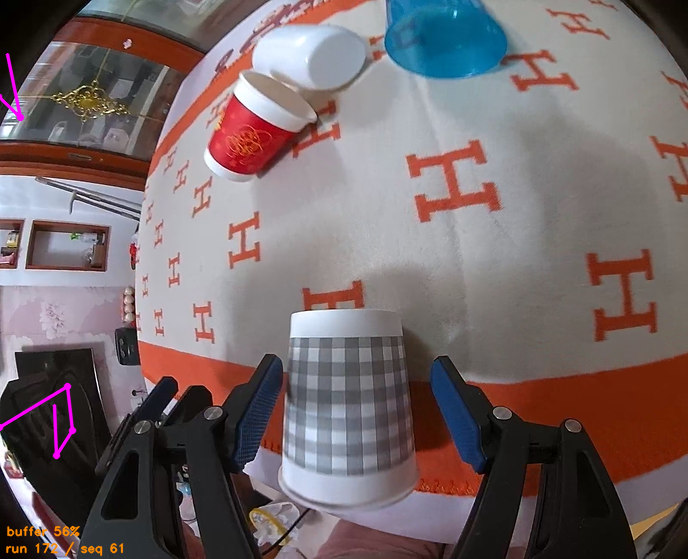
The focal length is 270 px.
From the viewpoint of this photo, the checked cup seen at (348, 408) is 96 mm away.
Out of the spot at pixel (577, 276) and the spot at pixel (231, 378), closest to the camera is the spot at pixel (577, 276).
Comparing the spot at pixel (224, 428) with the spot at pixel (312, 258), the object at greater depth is the spot at pixel (312, 258).
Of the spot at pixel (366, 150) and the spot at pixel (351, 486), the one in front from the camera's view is the spot at pixel (351, 486).
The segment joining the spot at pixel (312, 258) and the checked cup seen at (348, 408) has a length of 108 mm.
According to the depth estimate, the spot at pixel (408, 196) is 142 mm from the camera.
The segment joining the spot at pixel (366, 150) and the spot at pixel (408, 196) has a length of 47 mm.
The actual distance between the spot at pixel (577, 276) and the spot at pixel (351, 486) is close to 141 mm.
